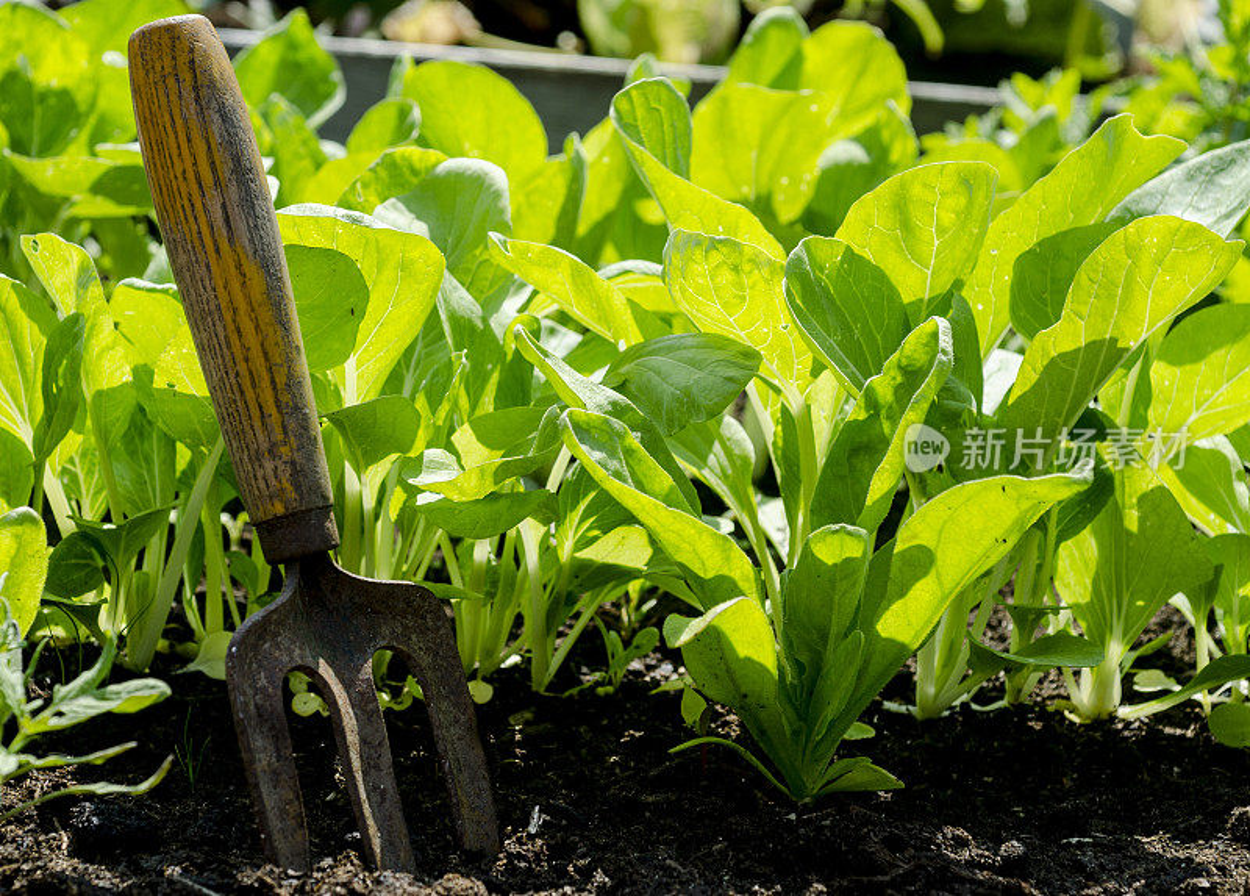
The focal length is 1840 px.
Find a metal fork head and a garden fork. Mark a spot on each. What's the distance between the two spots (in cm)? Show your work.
Metal fork head: pixel (344, 679), depth ≈ 54.3 cm
Garden fork: pixel (286, 473), depth ≈ 53.1 cm
Gap in the image plane ≈ 6.3 cm
Depth gap = 54.3 - 53.1 = 1.2 cm
Straight-line distance = √(gap in the image plane² + depth gap²) = √(6.3² + 1.2²) = 6.4 cm
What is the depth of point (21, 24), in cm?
77.2
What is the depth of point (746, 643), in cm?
53.1
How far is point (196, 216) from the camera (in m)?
0.517
